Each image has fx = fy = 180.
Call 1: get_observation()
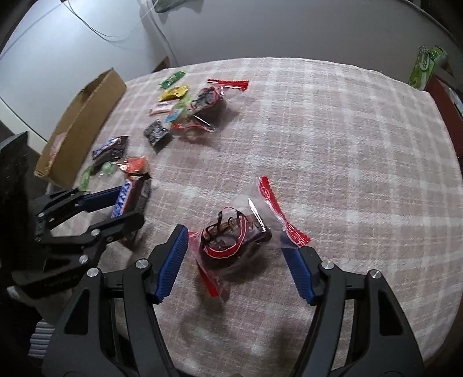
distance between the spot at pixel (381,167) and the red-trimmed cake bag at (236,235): 0.15 m
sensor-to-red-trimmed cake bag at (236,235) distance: 0.10 m
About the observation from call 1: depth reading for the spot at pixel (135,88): 0.29 m
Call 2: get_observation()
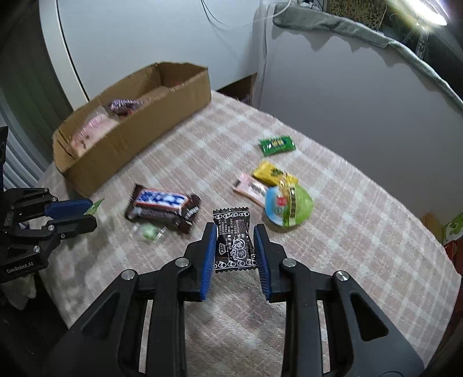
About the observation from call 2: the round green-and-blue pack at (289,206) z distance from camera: 0.15 m
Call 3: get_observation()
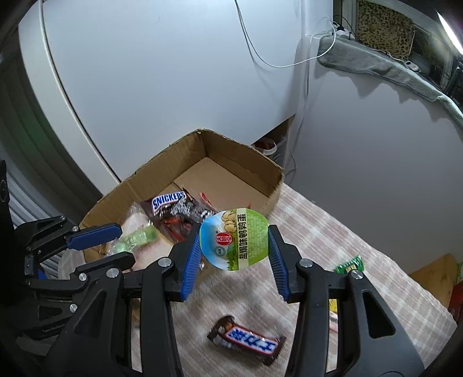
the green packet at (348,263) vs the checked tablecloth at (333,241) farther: the checked tablecloth
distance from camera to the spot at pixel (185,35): 0.21 m
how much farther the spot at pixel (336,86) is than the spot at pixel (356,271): 0.37 m
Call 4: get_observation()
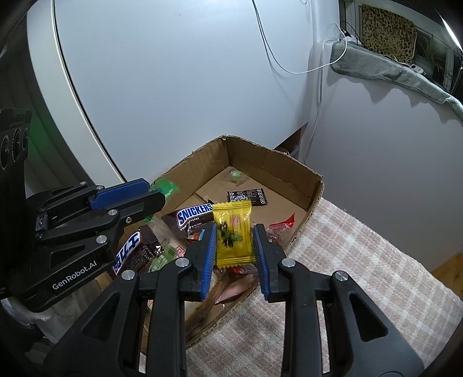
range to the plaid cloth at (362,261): 0.16 m
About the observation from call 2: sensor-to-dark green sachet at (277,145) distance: 0.21 m
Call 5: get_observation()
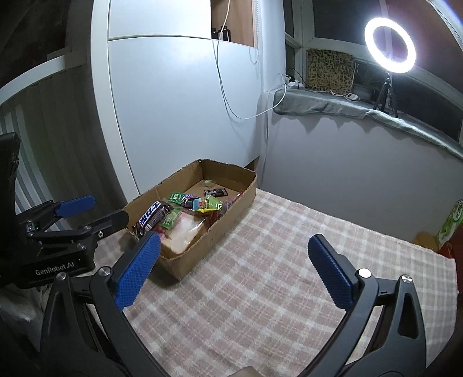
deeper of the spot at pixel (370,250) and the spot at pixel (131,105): the spot at pixel (131,105)
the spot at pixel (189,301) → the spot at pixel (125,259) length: 0.19 m
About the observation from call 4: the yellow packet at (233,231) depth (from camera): 0.12 m
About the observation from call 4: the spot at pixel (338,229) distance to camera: 0.20 m
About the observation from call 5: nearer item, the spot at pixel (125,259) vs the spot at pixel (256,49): the spot at pixel (125,259)
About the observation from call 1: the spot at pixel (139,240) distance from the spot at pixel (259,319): 0.13 m
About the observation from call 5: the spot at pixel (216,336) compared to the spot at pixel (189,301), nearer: the spot at pixel (216,336)
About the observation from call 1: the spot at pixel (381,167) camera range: 0.12 m
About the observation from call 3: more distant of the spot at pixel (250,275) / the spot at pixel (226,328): the spot at pixel (250,275)
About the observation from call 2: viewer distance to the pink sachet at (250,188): 0.18 m
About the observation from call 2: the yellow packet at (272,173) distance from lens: 0.19 m
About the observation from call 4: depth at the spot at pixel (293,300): 0.05 m
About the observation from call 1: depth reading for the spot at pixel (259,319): 0.10 m
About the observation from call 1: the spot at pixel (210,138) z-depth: 0.18 m
